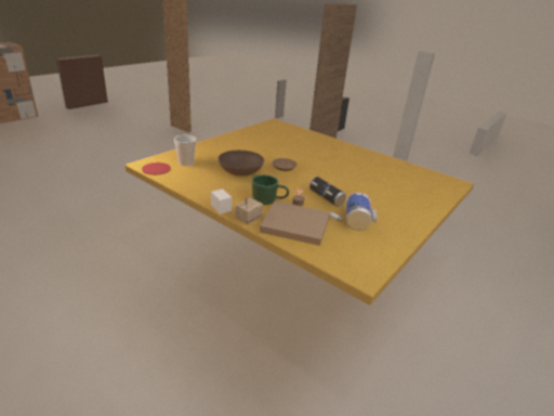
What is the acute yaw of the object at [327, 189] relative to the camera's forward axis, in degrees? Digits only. 38
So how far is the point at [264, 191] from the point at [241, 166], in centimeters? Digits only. 29.8
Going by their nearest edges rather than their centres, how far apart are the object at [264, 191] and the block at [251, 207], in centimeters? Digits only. 4.5
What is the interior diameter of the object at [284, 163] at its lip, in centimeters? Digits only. 9.3
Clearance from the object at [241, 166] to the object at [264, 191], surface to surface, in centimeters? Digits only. 9.1
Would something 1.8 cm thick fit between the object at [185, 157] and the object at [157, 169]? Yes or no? Yes
